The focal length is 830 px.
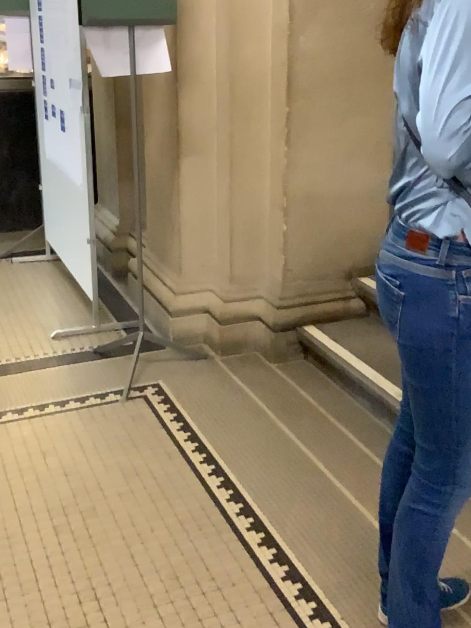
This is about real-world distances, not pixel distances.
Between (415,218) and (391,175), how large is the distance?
0.49 feet

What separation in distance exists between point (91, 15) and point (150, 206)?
3.65 ft

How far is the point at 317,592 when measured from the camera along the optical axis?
2270 mm

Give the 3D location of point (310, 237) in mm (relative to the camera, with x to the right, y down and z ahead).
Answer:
(323, -331, 3595)

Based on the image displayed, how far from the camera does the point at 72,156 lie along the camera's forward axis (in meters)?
3.84

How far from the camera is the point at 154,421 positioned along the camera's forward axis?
3.16 m

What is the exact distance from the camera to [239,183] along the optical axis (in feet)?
11.9

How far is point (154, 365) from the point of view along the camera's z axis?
3622mm

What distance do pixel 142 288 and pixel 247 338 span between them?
733 millimetres

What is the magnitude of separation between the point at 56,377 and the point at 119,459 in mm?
729

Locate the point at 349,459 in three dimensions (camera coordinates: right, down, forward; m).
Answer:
(0.39, 0.50, 2.90)

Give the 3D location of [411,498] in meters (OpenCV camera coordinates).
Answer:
(0.38, 0.40, 1.85)

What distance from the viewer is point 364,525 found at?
8.34ft

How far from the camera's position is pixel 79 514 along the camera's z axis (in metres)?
2.59

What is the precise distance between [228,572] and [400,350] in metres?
0.97

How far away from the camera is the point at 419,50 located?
1.47 metres

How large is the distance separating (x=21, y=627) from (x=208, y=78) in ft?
7.46

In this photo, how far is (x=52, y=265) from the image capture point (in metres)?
4.96
